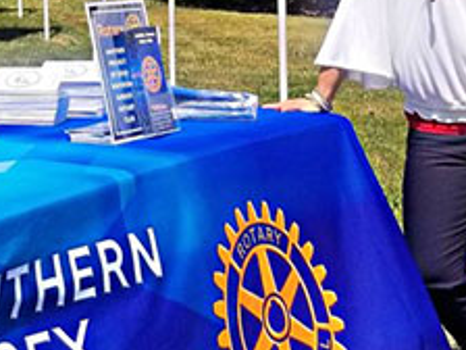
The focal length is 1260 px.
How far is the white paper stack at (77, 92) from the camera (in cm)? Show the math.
Edges: (43, 67), (98, 67)
True size ≈ 17.9 cm
Size in pixels = 98 − 43 = 55 px
Depth = focal length × true size / size in pixels = 1260 × 17.9 / 55 = 410.1 cm
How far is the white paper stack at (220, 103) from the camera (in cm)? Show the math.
Edges: (173, 102), (258, 109)
True size ≈ 28.7 cm
Size in pixels = √((258 − 173)² + (109 − 102)²) = 85 px
Depth = focal length × true size / size in pixels = 1260 × 28.7 / 85 = 425.4 cm
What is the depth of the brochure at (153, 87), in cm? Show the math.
Edges: (139, 27), (160, 135)
True size ≈ 33.9 cm
Size in pixels = √((160 − 139)² + (135 − 27)²) = 110 px
Depth = focal length × true size / size in pixels = 1260 × 33.9 / 110 = 388.3 cm
